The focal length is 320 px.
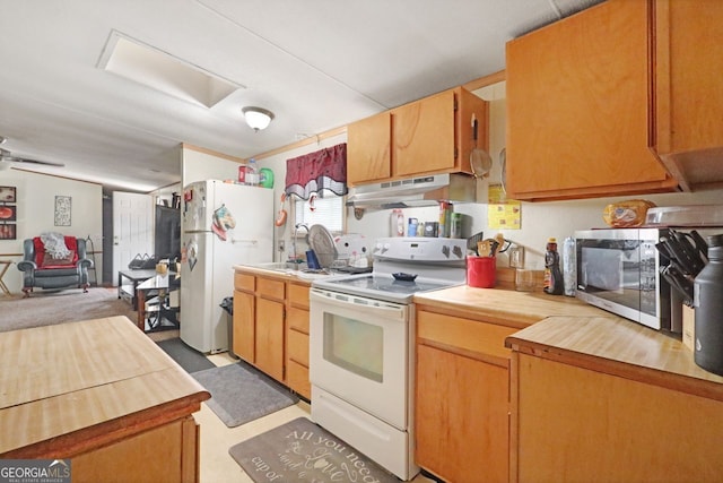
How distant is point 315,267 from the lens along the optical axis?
9.10 feet

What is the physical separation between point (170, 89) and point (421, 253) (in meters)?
2.38

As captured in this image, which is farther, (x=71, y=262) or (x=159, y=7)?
(x=71, y=262)

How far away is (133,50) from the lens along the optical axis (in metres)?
2.30

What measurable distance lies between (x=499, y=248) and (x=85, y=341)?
1966 millimetres

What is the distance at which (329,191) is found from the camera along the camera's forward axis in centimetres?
297

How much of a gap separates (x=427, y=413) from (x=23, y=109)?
4520 millimetres

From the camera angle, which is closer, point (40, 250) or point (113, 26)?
point (113, 26)

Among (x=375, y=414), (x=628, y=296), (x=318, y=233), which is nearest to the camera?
(x=628, y=296)

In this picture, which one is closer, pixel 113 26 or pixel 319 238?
pixel 113 26

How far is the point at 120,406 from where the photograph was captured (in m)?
0.65

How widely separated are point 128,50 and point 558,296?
3189 mm

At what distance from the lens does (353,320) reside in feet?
5.89

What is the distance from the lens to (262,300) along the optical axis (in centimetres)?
264

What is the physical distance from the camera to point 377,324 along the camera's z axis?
1629 mm

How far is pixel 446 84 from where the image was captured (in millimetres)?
2096

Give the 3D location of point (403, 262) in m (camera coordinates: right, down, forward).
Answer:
(0.30, 0.15, 2.27)

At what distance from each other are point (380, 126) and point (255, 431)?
2119 mm

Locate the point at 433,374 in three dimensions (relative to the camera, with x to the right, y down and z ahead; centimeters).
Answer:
(34, 62, 149)

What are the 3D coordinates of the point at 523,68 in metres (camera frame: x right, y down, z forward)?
(0.77, -0.82, 1.51)

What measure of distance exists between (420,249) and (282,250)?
2.00 m

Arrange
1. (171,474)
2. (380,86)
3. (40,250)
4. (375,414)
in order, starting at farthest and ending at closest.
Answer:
1. (40,250)
2. (380,86)
3. (375,414)
4. (171,474)

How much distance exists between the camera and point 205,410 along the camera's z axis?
7.20ft
